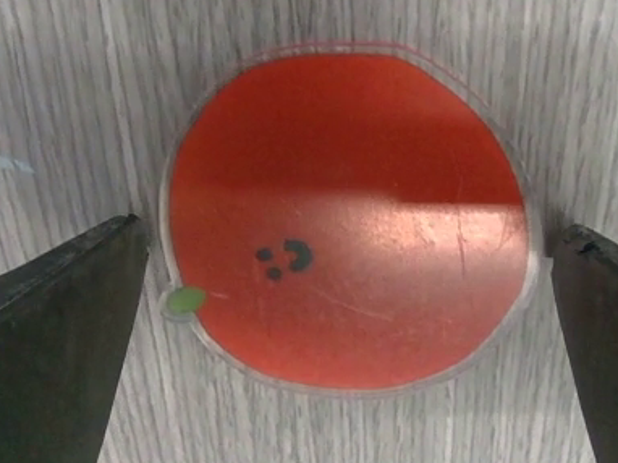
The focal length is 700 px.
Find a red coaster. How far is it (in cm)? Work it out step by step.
Location: (350, 224)
Opposite edges: (167, 221), (528, 221)
Apparent size = 528 - 167 = 361 px
Real size ~ 7.5 cm
Depth = focal length * real size / apparent size = 700 * 7.5 / 361 = 14.5 cm
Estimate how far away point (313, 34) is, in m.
0.130
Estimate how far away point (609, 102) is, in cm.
13.5
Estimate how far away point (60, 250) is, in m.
0.126
